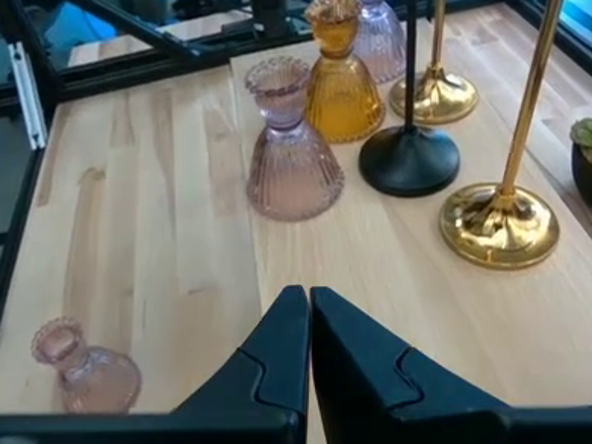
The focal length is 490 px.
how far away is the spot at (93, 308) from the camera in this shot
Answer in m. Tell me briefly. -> Looking through the camera, the spot at (93, 308) is about 0.482 m away.
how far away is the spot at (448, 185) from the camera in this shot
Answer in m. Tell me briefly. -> Looking through the camera, the spot at (448, 185) is about 0.333 m away.
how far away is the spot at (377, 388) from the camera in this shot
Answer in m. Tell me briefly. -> Looking through the camera, the spot at (377, 388) is about 0.065 m away.
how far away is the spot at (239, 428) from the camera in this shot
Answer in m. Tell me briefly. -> Looking through the camera, the spot at (239, 428) is about 0.033 m away.
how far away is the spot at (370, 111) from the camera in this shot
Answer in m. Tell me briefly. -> Looking through the camera, the spot at (370, 111) is about 0.382 m away.
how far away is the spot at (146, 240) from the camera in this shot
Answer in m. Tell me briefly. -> Looking through the camera, the spot at (146, 240) is about 0.537 m away.
